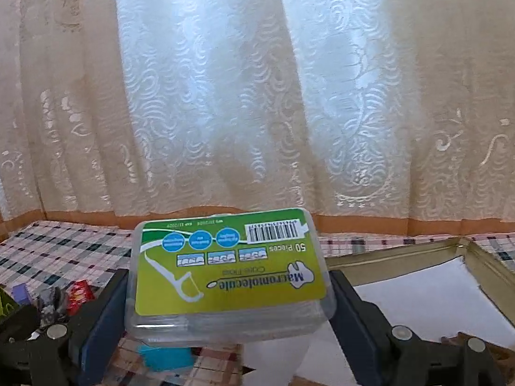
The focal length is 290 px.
Input: Let me know the length of the green label located at [259, 258]. (Unit: centimetres)
Output: ~7.0 centimeters
Input: i need the depth for the green label located at [259, 258]
(Unit: centimetres)
Output: ~10.5 centimeters
